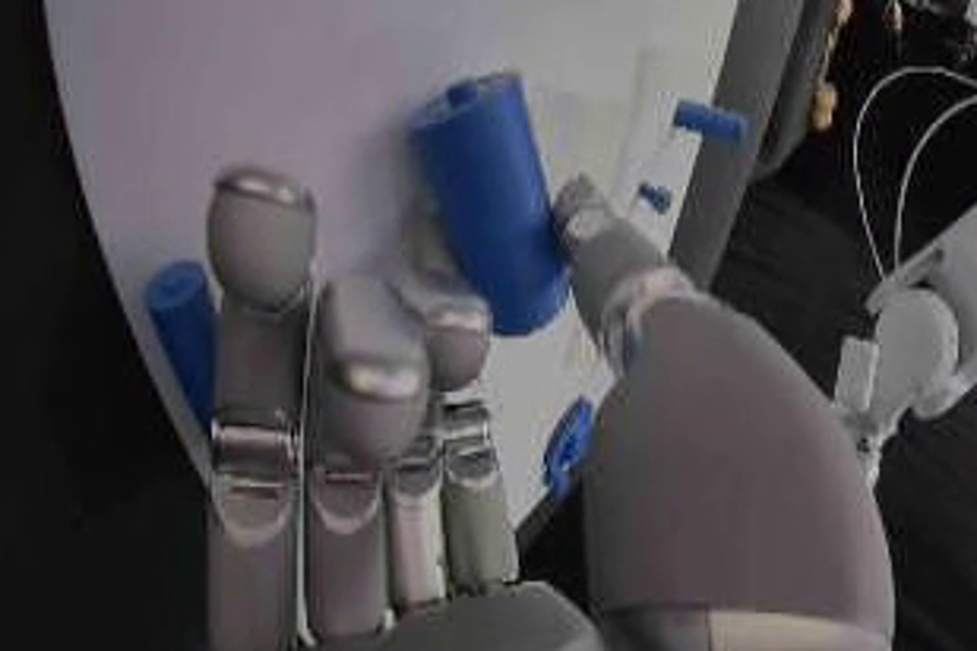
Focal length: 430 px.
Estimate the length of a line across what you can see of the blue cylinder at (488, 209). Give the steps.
Physical size: about 3.4 cm
Endpoints: (437, 223), (547, 195)
Size in pixels = sqrt((547 - 437)^2 + (223 - 195)^2) = 114 px
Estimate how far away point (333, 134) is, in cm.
9.8
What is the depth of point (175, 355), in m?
0.074
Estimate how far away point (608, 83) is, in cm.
17.9
